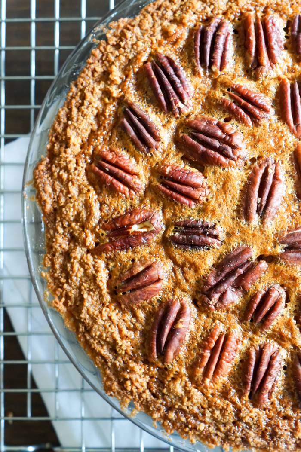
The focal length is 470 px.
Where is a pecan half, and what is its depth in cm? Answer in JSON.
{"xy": [130, 230], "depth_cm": 22.6}
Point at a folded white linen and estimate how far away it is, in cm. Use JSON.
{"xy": [46, 347], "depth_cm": 29.2}
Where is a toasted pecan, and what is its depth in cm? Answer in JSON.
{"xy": [264, 192], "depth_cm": 22.1}
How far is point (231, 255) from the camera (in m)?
0.22
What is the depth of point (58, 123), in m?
0.24
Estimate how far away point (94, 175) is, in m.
0.23
